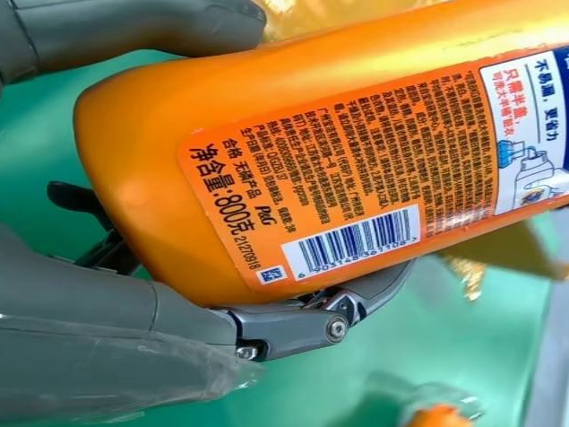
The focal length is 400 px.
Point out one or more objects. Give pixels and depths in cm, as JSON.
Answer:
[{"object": "bottle", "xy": [366, 151], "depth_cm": 10.8}]

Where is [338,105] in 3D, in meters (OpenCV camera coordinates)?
(0.014, -0.028, 0.104)

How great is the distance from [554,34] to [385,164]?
55 millimetres

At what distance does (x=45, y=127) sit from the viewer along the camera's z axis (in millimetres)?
246

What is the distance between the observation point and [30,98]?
242 millimetres

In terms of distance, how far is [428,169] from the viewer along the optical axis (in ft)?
0.368

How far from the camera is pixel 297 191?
4.30 inches

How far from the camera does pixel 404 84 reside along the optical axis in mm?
103

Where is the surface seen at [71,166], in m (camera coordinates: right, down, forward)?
(-0.133, -0.029, 0.253)

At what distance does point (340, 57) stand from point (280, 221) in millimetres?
46

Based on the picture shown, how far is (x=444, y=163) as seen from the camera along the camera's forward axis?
0.111 metres

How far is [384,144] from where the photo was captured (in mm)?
108

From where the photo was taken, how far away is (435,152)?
109mm
